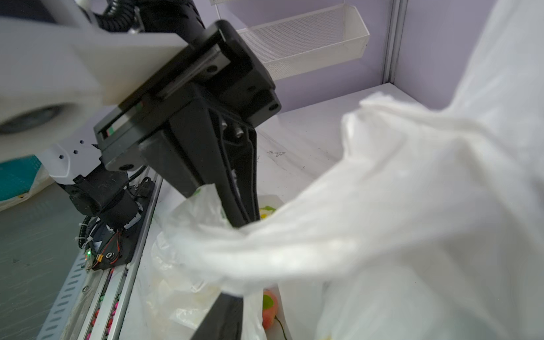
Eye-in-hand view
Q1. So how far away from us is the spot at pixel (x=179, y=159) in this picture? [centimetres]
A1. 11.9 cm

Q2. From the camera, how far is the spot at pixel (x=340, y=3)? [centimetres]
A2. 55.4 cm

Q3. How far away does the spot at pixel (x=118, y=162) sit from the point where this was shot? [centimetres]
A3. 13.1 cm

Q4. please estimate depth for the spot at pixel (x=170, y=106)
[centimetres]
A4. 11.4 cm

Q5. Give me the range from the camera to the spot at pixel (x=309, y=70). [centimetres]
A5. 52.7 cm

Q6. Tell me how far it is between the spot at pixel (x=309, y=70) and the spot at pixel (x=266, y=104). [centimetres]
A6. 43.1 cm

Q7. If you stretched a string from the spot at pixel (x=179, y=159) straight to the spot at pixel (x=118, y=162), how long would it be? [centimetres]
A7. 4.1 cm

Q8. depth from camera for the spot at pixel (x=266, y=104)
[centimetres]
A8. 14.9 cm

